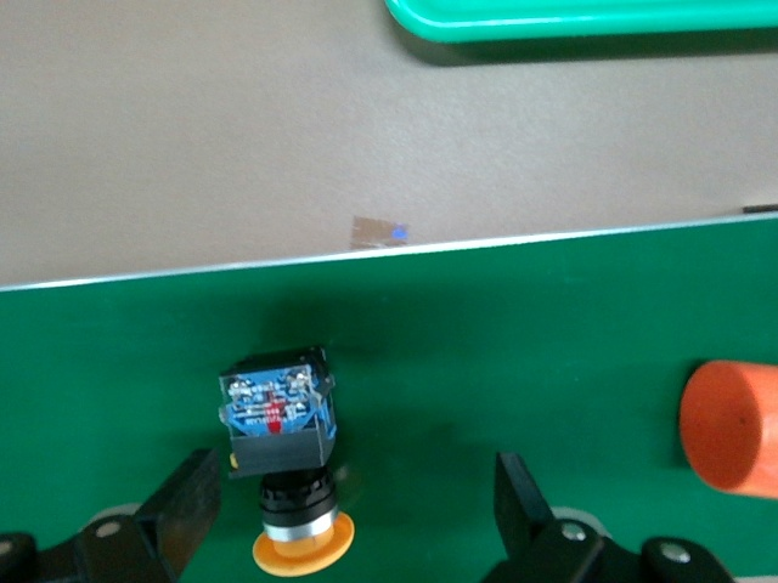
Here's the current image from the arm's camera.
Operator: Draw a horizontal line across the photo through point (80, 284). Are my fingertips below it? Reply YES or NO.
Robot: YES
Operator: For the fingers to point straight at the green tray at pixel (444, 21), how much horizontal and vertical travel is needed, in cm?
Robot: right: 3.5 cm, up: 17.6 cm
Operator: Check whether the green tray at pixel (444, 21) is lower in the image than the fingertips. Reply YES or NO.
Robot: NO
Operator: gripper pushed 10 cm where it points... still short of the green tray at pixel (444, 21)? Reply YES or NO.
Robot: NO
